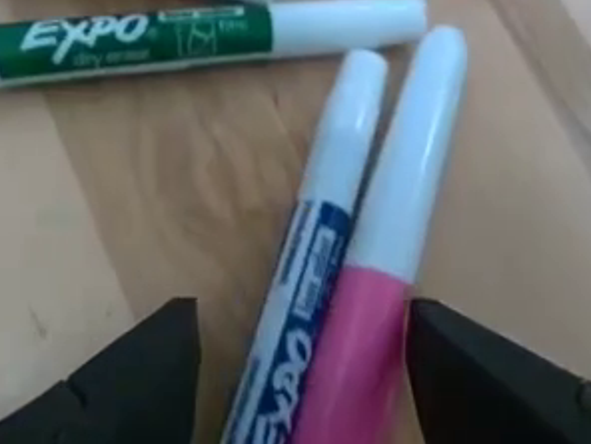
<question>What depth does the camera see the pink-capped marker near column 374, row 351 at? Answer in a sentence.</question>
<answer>The pink-capped marker near column 374, row 351 lies at roughly 10.3 cm from the camera.</answer>
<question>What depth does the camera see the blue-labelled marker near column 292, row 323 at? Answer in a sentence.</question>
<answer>The blue-labelled marker near column 292, row 323 lies at roughly 10.2 cm from the camera.</answer>
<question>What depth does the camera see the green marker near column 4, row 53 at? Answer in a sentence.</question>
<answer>The green marker near column 4, row 53 lies at roughly 10.5 cm from the camera.</answer>
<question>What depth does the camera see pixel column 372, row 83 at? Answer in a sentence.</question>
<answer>Pixel column 372, row 83 lies at roughly 11.8 cm from the camera.</answer>
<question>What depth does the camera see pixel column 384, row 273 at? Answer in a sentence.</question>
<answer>Pixel column 384, row 273 lies at roughly 10.7 cm from the camera.</answer>
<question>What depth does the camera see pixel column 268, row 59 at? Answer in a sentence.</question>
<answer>Pixel column 268, row 59 lies at roughly 12.0 cm from the camera.</answer>
